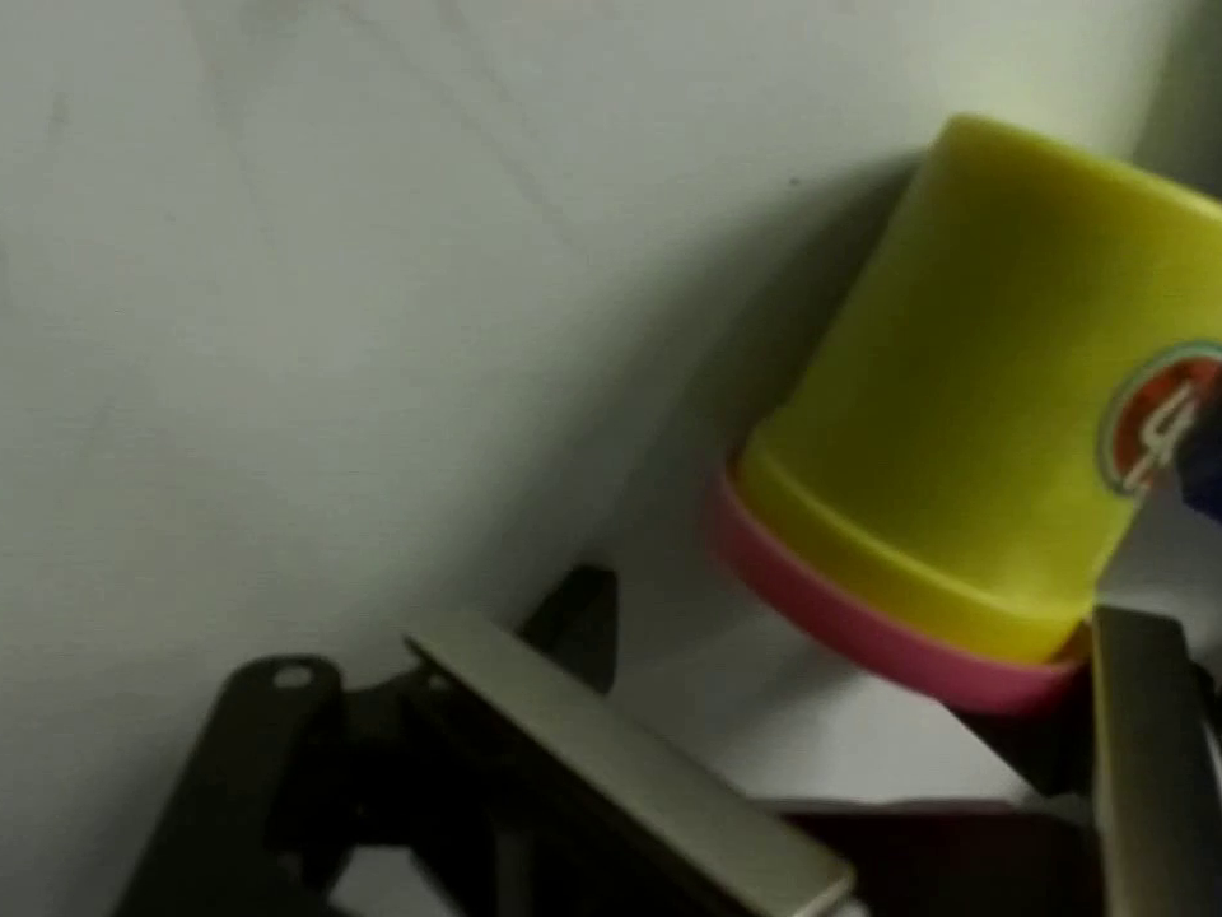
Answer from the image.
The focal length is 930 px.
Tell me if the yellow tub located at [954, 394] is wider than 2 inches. no
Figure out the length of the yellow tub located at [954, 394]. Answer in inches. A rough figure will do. ~2 inches
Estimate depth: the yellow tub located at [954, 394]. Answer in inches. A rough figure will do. ~4 inches
